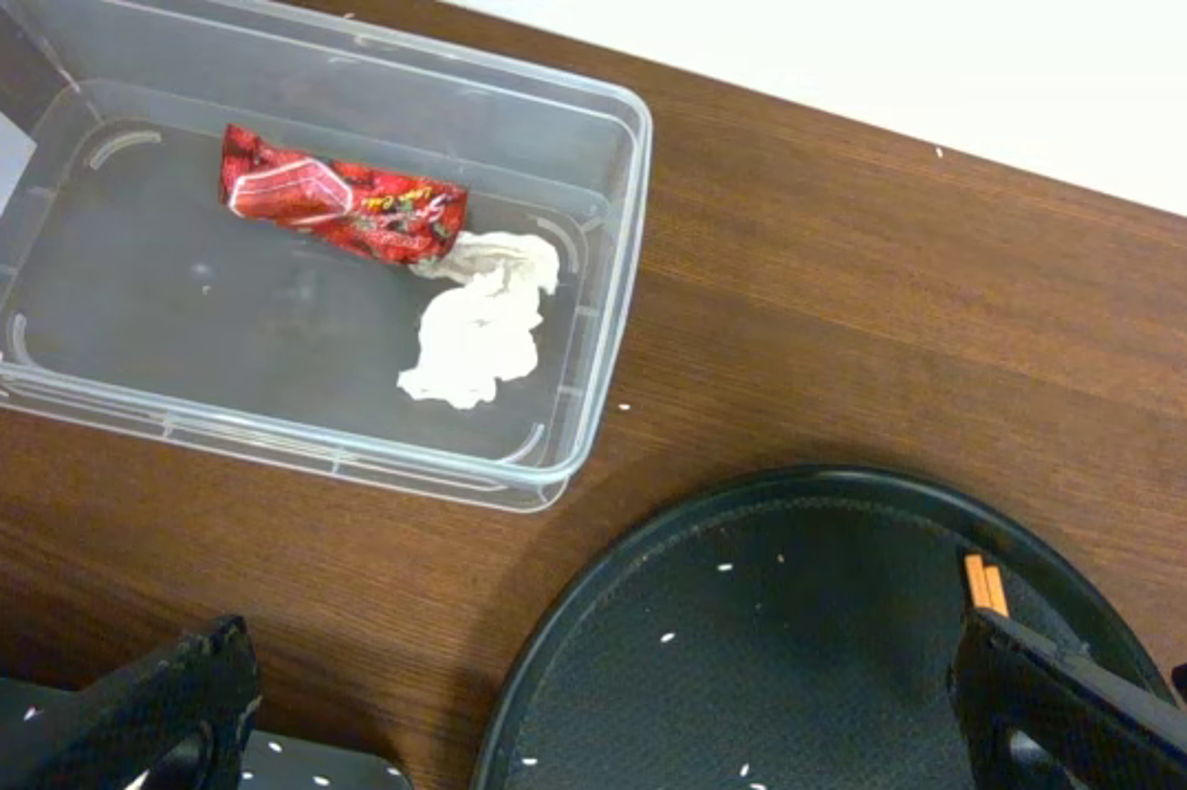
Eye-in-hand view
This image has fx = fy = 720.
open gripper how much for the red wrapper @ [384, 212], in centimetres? Probably around 4.5 cm.
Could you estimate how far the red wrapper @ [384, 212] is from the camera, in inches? About 15.0 in from the camera.
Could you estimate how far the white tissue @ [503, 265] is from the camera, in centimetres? 37.2 cm or so.
